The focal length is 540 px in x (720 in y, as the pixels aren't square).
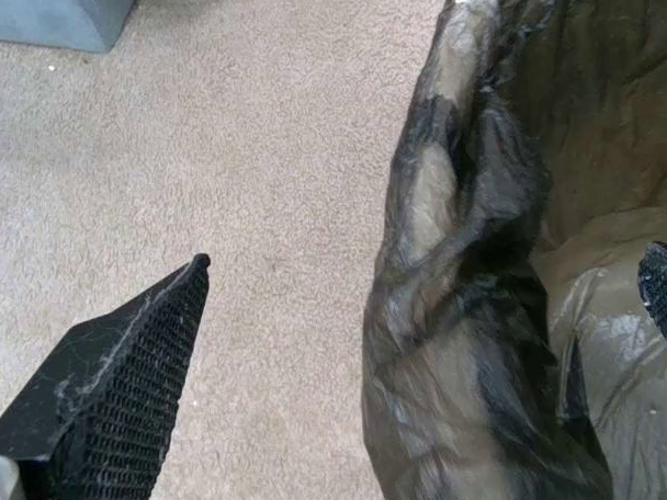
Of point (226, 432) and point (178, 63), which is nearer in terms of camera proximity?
point (226, 432)

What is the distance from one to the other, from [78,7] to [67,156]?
0.097 metres

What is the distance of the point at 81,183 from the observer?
470mm

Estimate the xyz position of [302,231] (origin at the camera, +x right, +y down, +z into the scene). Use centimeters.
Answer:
(-2.4, -1.0, 41.9)

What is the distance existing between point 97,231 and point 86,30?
14.8 centimetres

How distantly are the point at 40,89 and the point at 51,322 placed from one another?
18.4 centimetres

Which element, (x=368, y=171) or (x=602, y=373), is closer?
(x=602, y=373)

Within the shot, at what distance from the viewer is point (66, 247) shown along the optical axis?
450 mm

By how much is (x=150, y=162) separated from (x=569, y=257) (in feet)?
1.114

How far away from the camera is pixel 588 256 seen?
330 millimetres

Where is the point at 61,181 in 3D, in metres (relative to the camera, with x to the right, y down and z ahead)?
(-0.230, -0.044, 0.473)

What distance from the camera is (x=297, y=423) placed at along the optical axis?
36.6cm

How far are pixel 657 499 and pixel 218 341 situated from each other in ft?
0.972

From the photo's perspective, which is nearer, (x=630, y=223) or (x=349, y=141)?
(x=630, y=223)

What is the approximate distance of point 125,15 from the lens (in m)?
0.519

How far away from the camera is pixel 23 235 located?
459mm

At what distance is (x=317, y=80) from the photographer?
46.8 centimetres

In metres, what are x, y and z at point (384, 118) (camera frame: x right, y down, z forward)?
(0.043, -0.081, 0.442)

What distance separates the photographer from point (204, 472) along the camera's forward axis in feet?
1.205

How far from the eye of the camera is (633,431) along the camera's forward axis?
314 mm

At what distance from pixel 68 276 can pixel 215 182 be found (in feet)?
0.411
